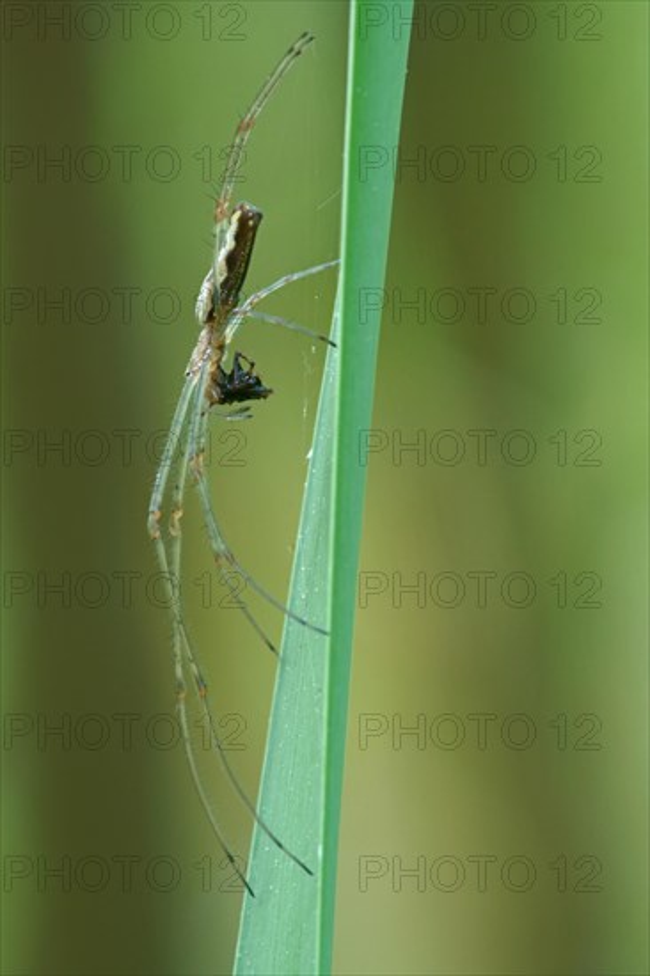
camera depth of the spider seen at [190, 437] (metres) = 0.13
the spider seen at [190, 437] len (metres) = 0.06
